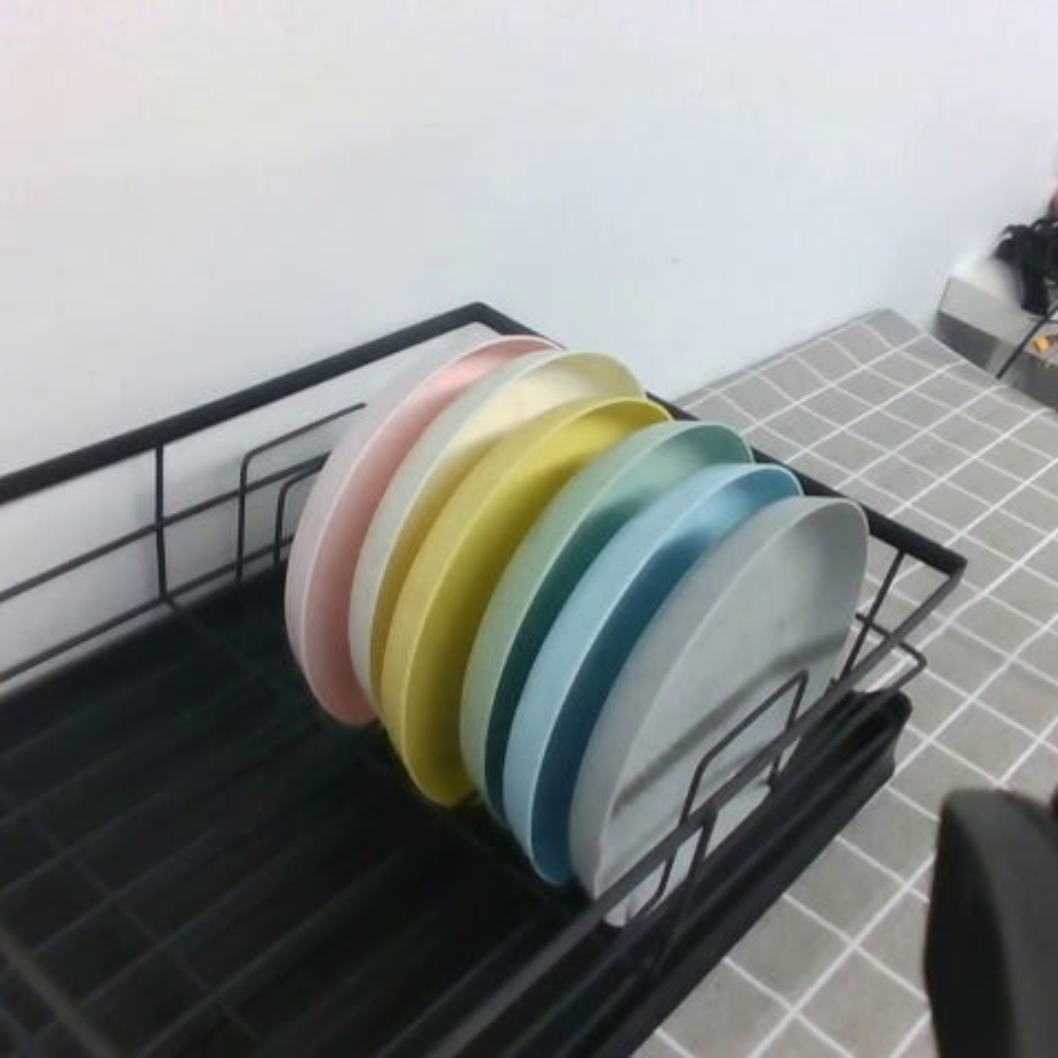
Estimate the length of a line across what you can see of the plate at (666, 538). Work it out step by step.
True size ≈ 15.1 cm
Opposite edges: (513, 829), (731, 466)
Apparent size = √((731 - 513)² + (829 - 466)²) = 423 px
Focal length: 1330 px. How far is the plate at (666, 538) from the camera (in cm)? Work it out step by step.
Depth = focal length · true size / apparent size = 1330 · 15.1 / 423 = 47.5 cm
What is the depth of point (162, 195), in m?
0.520
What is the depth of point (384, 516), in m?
0.487
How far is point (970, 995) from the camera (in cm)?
10.0
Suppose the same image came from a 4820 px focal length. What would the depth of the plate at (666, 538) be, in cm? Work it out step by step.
Depth = focal length · true size / apparent size = 4820 · 15.1 / 423 = 172.1 cm
